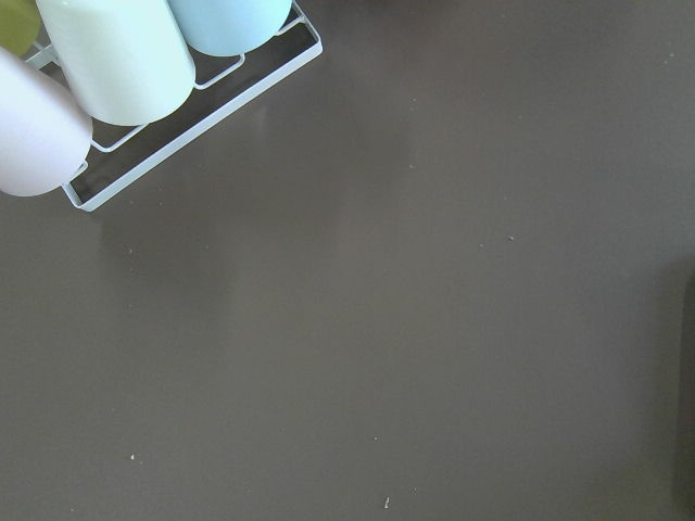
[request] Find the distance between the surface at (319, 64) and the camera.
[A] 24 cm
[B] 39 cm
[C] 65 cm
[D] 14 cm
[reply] [B]
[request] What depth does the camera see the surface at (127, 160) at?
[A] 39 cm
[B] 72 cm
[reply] [A]
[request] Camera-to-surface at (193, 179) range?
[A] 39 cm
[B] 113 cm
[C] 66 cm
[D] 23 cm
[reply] [A]
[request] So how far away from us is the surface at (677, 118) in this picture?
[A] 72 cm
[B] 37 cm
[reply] [B]
